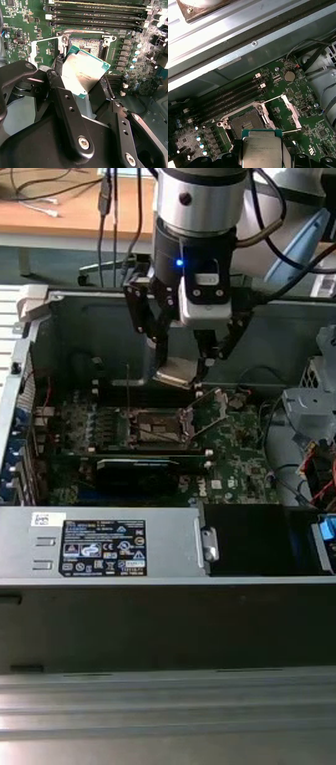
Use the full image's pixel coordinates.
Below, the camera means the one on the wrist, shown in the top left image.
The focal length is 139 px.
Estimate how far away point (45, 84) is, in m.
0.11
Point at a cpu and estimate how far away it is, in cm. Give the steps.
Pixel: (85, 71)
Endpoints: (62, 63), (97, 81)
Apparent size = √((97 − 62)² + (81 − 63)²) = 39 px
Real size ≈ 4.1 cm
Distance from the camera = focal length × real size ÷ apparent size = 139 × 4.1 ÷ 39 = 14.6 cm
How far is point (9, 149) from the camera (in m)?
0.06
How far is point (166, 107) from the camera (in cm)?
23.1
